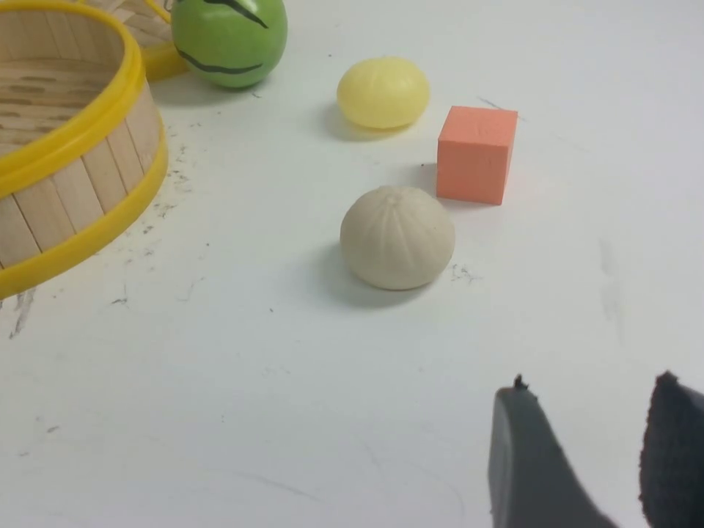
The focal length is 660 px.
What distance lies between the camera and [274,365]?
0.28m

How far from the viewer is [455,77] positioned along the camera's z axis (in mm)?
457

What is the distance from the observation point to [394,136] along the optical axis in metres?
0.41

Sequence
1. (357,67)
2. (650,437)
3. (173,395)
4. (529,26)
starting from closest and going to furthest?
(650,437), (173,395), (357,67), (529,26)

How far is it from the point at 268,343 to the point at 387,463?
7.8cm

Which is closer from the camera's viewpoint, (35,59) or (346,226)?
(346,226)

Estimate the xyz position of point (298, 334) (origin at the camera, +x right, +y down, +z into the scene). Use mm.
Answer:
(-24, 31, 294)

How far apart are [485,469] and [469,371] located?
4.5 centimetres

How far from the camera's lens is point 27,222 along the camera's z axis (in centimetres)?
30.9

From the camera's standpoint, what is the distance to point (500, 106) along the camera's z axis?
42.6 centimetres

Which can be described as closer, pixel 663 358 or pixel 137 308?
pixel 663 358

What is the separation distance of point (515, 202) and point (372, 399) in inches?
5.71

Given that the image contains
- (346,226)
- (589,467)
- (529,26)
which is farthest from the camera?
(529,26)

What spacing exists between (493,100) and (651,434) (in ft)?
1.16

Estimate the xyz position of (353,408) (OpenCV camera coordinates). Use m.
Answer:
(0.001, 0.058, 0.263)

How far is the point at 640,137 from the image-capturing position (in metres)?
0.39

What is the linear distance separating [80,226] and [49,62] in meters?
0.17

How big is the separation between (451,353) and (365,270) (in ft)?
0.17

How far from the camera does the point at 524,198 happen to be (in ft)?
1.17

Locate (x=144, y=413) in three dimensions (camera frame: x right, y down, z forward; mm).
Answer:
(-84, 61, 268)

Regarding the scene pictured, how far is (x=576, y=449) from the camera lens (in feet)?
0.81

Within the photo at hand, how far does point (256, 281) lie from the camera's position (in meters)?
0.32

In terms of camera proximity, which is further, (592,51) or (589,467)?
(592,51)
